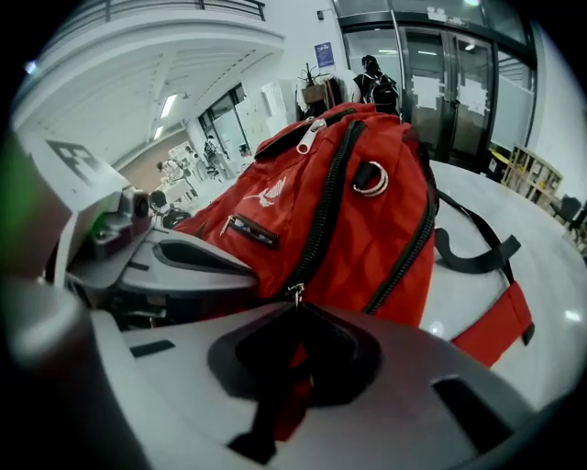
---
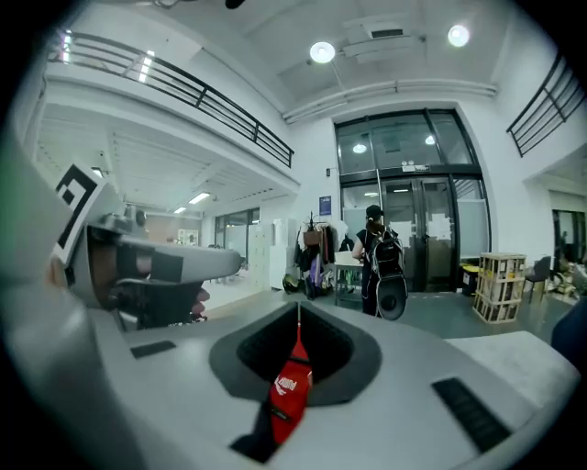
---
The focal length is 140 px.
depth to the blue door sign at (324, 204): 311.6 cm
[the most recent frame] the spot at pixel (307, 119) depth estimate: 346.0 cm
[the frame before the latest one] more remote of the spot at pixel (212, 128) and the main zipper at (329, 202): the spot at pixel (212, 128)
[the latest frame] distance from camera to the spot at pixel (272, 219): 384.7 cm
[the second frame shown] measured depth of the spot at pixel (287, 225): 319.5 cm
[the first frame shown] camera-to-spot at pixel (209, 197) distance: 322.0 cm
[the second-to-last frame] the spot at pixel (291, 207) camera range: 14.5 cm
